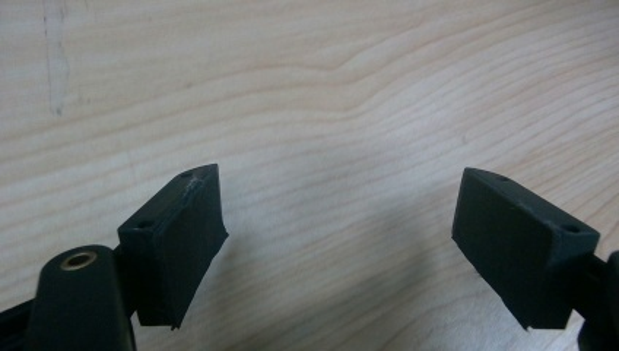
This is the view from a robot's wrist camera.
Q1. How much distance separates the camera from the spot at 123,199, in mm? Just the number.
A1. 118

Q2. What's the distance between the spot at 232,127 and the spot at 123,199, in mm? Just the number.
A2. 50

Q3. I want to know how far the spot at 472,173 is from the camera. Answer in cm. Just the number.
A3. 8.9

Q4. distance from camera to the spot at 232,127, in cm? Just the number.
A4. 13.4

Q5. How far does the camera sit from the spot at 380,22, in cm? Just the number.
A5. 16.7

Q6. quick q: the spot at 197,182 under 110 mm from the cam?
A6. yep

